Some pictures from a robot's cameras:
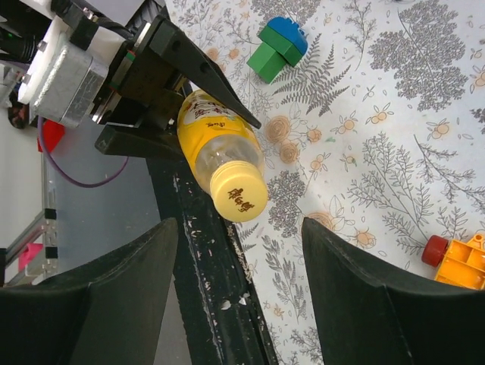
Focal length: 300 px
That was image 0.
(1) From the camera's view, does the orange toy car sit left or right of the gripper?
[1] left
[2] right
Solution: 2
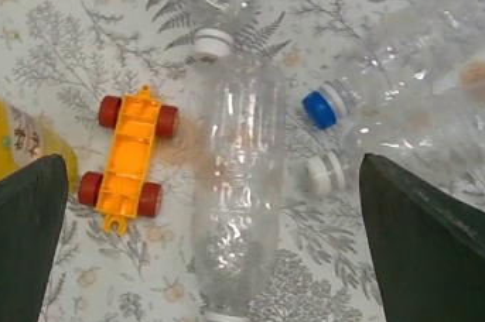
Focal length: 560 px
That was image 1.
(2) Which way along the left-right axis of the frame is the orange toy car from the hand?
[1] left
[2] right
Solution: 1
